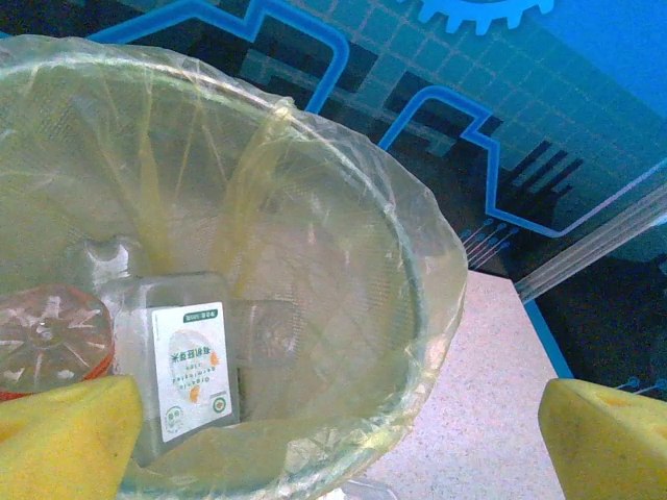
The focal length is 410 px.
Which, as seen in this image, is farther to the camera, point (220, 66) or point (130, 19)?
point (220, 66)

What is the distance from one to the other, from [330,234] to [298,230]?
3.3 centimetres

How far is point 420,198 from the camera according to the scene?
0.27m

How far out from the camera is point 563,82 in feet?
1.71

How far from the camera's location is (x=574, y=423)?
81 mm

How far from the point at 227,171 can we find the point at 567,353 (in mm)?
822

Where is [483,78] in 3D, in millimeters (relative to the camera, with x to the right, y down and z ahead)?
(186, -212, 500)

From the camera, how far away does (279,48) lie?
1.413ft

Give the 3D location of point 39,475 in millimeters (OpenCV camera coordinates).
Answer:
(-47, 36, 64)

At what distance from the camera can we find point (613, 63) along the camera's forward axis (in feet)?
1.67

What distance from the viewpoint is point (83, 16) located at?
0.38m

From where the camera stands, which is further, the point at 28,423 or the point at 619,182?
the point at 619,182

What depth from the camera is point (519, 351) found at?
76.2 centimetres

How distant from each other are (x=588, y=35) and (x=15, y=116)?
1.867 feet

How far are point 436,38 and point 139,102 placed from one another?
335 mm

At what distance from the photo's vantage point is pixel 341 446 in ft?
0.55

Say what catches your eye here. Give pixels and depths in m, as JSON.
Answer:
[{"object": "translucent yellow-green liner", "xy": [313, 220], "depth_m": 0.321}]
